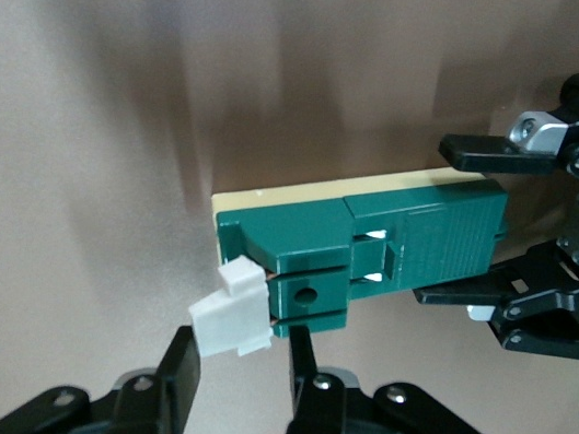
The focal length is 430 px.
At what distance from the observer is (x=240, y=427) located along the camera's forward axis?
265 mm

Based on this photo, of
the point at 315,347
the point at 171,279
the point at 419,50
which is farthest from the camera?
the point at 315,347

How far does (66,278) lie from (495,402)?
0.29 m

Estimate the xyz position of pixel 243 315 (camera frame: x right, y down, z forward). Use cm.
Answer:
(-1.6, 3.4, 14.5)

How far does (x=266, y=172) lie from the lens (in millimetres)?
178

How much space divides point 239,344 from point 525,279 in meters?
0.14

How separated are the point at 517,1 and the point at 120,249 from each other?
19.0 centimetres

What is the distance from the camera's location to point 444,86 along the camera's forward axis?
0.575 ft

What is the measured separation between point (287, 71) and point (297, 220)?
57 mm

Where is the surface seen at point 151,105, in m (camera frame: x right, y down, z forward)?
(-0.052, -0.042, 0.154)

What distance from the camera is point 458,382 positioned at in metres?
0.28

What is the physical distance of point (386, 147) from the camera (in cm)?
18.4

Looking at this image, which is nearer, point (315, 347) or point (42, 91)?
point (42, 91)

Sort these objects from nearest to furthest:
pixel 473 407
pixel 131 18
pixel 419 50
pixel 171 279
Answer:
pixel 131 18, pixel 419 50, pixel 171 279, pixel 473 407

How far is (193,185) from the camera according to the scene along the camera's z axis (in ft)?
0.57

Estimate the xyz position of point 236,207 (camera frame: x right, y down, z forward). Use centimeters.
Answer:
(-2.1, -0.4, 16.9)

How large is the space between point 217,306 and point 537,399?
0.29 metres

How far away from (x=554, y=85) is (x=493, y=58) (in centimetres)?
3.5

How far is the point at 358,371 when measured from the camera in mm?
258

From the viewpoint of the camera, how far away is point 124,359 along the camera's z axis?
0.708 feet

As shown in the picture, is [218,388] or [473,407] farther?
[473,407]

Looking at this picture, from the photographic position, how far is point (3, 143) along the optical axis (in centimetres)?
15.0
